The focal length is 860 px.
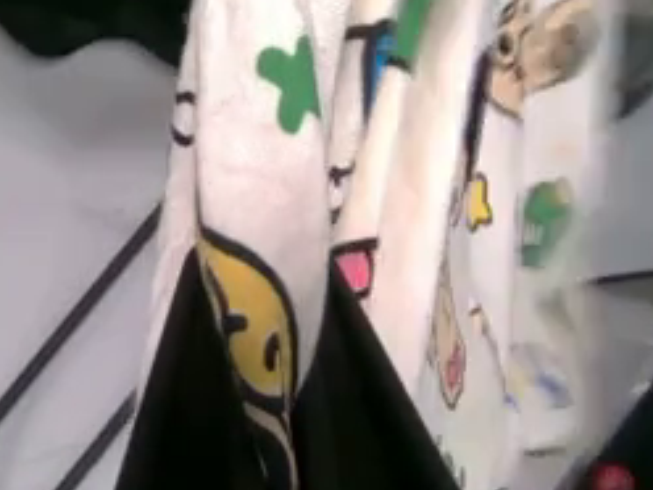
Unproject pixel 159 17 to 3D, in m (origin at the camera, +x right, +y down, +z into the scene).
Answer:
(-0.154, -0.209, 0.781)

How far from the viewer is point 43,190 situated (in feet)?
3.96

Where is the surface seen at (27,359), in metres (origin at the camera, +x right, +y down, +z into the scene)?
(-0.398, 0.154, 1.096)

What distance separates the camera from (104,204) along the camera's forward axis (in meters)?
1.18

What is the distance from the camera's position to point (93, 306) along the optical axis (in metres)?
1.11

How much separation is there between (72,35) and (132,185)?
0.41 metres

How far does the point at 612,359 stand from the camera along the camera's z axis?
2.468ft

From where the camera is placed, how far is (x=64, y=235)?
46.08 inches

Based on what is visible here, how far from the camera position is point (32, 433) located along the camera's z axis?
41.43 inches

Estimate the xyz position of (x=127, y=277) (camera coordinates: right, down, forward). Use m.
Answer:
(-0.266, 0.044, 1.124)

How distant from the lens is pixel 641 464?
0.71m

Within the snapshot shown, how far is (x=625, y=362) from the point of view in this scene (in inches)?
29.32

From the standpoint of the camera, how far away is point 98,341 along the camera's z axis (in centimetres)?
109.4
